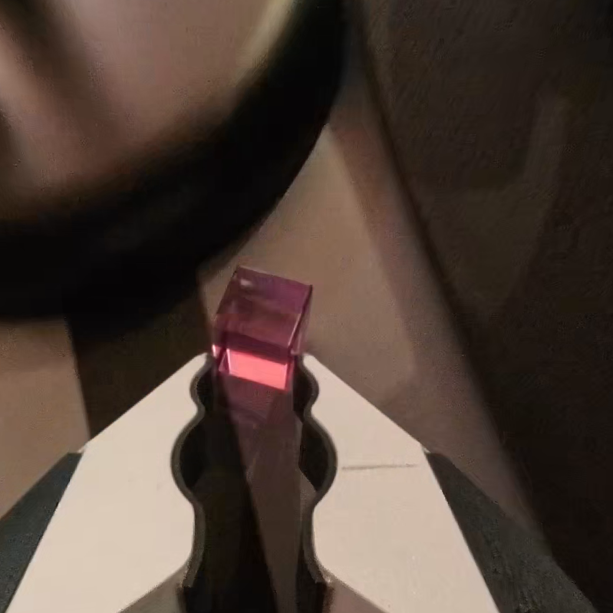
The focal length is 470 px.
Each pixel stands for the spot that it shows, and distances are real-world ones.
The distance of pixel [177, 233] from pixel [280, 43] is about 66 mm.
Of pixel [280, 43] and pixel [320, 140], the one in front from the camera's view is pixel [280, 43].
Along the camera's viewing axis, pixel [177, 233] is 158 mm out.
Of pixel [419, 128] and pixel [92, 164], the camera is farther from pixel [419, 128].
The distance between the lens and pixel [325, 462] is 95 mm.
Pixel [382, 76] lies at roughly 182 mm from the camera.
